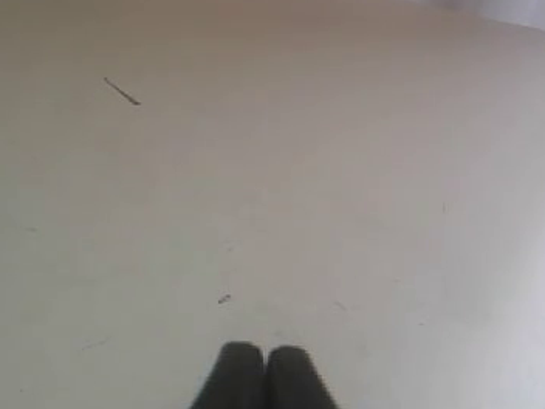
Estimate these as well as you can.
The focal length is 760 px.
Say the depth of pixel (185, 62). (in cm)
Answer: 52.2 centimetres
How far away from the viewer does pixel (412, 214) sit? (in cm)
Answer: 42.6 centimetres
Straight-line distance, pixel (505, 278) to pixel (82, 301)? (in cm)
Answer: 21.2 centimetres
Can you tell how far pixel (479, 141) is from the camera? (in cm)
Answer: 50.6 centimetres
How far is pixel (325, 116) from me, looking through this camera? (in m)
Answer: 0.496 metres
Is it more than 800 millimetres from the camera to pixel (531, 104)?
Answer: no
